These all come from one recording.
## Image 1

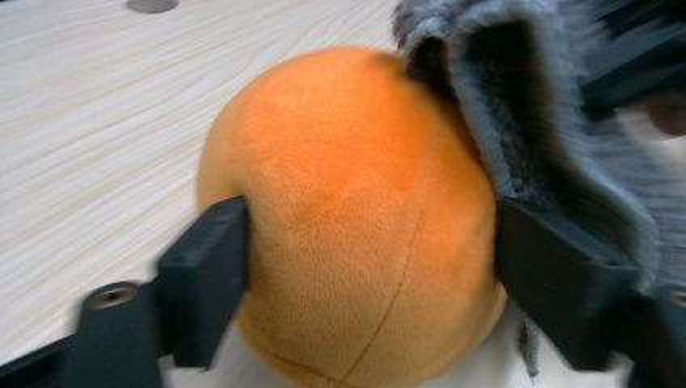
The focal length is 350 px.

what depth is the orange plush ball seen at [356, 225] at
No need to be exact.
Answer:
8 cm
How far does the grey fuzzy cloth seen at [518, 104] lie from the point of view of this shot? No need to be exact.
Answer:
10 cm
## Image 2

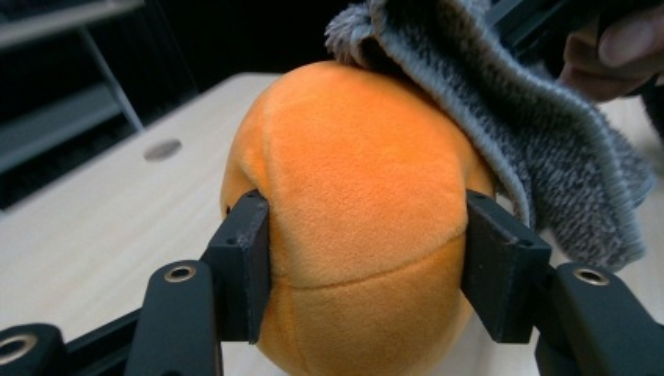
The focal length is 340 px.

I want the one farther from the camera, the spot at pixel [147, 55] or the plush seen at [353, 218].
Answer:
the spot at pixel [147, 55]
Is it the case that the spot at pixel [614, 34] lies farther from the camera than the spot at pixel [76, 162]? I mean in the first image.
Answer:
no
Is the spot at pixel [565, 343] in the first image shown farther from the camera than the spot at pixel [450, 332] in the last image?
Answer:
no
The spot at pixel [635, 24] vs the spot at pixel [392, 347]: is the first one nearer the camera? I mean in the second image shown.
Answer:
no
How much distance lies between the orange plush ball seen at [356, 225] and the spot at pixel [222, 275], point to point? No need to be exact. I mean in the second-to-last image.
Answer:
3 cm
